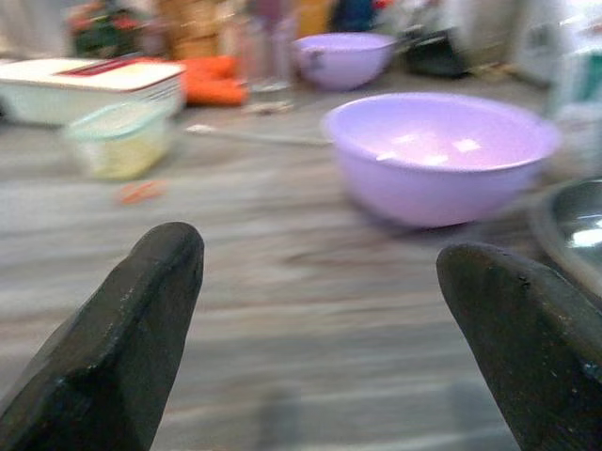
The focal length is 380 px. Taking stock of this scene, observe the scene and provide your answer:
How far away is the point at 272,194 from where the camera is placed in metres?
0.313

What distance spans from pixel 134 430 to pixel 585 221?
0.884 feet

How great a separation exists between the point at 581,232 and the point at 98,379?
26.7cm

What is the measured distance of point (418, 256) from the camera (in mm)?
242

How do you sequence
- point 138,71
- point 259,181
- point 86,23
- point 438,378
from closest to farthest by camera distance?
1. point 438,378
2. point 259,181
3. point 138,71
4. point 86,23

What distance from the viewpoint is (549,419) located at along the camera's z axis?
0.213 feet

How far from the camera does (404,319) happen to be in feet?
0.655

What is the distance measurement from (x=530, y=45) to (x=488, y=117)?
402 mm

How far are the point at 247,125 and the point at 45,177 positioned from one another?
0.696 feet

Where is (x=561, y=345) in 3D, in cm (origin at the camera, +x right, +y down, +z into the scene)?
(4.2, 2.0, 6.2)

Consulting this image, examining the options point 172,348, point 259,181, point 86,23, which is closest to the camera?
point 172,348

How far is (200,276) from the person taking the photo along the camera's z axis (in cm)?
10.1

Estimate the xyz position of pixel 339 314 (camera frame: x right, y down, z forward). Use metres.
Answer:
(0.018, 0.047, 0.204)

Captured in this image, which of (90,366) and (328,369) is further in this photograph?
(328,369)

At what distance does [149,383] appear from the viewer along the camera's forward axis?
6.8cm

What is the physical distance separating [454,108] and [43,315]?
31.2cm

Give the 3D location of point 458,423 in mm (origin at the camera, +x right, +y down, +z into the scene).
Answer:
(62, 80, 154)

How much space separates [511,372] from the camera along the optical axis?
0.075 metres

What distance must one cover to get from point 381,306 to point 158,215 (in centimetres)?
17.9

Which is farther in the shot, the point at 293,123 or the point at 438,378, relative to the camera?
the point at 293,123

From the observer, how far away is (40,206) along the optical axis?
305 mm

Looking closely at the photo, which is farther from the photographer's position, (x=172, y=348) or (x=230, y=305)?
(x=230, y=305)

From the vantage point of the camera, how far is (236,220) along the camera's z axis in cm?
28.1
